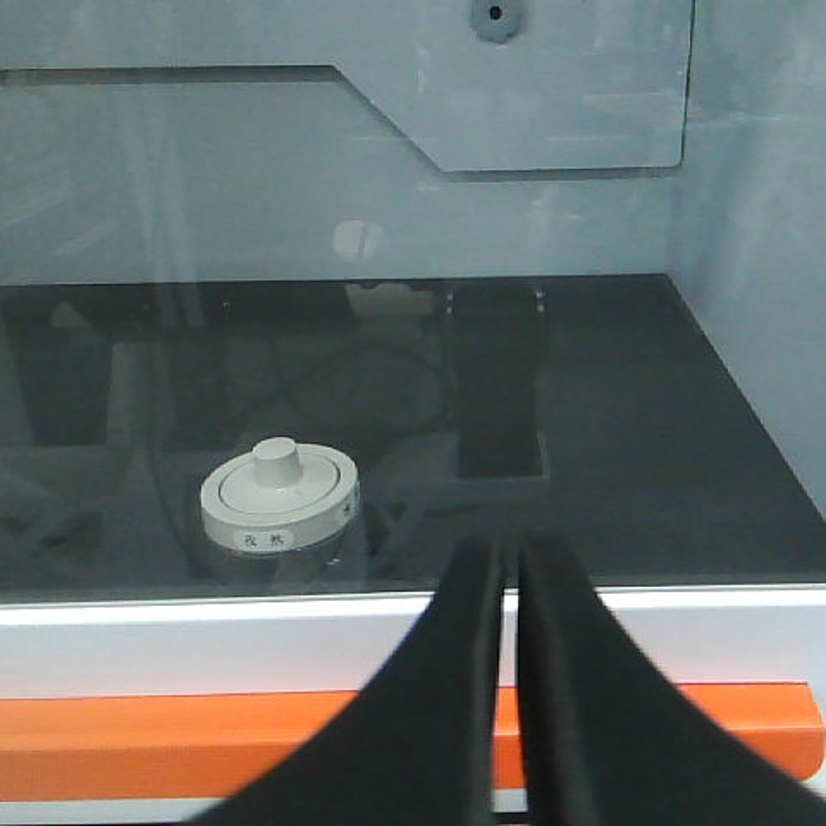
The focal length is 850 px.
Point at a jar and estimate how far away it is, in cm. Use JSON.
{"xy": [277, 498], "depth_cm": 43.7}
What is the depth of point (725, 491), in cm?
49.1
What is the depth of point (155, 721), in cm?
30.5
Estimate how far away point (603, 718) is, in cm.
7.3
